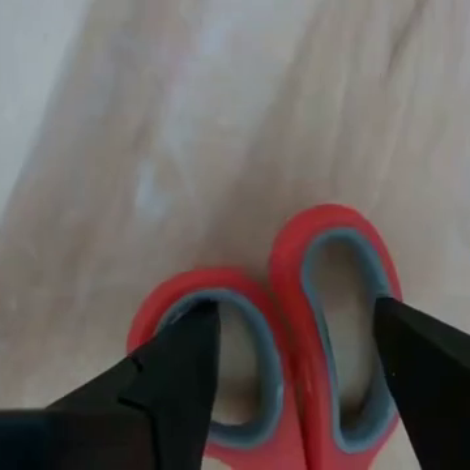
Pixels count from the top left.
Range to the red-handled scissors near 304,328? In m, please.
about 0.107 m
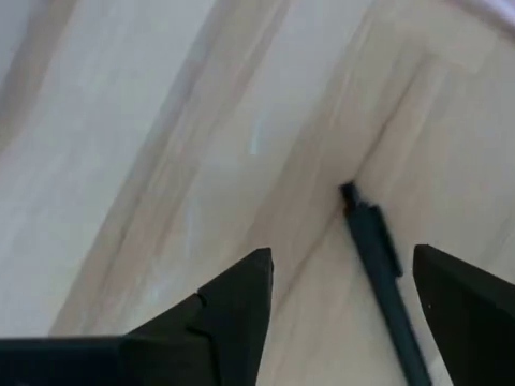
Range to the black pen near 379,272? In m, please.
about 0.135 m
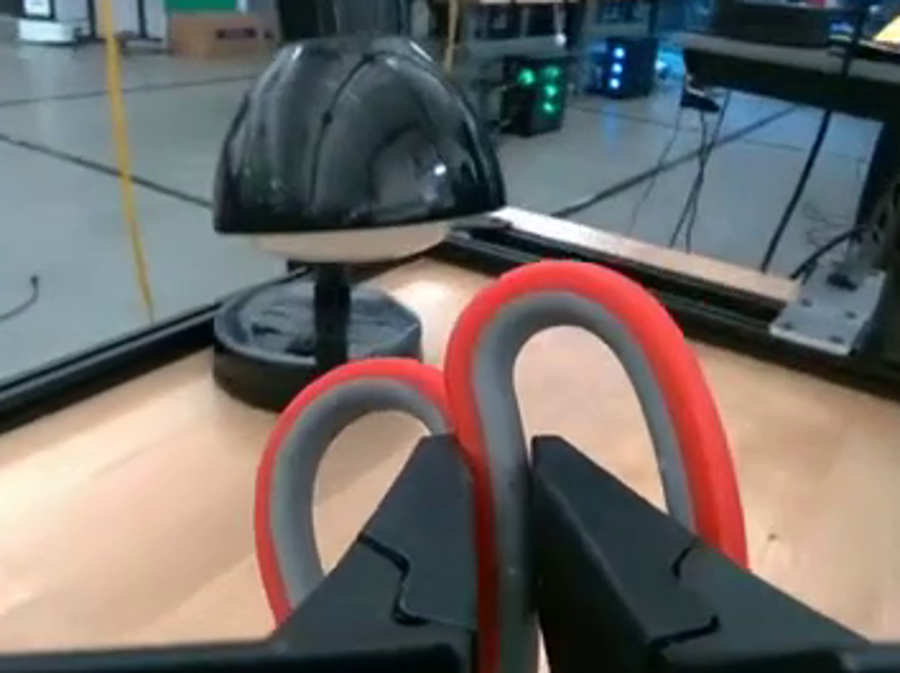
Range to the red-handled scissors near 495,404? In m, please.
about 0.103 m
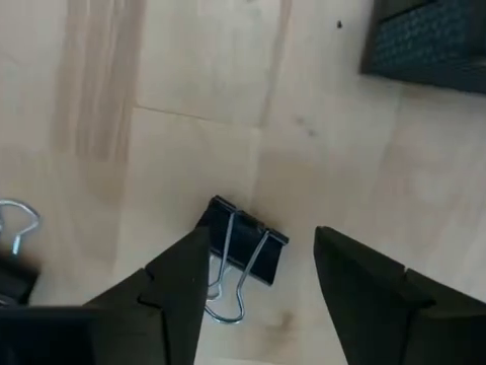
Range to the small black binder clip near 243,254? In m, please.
about 0.126 m
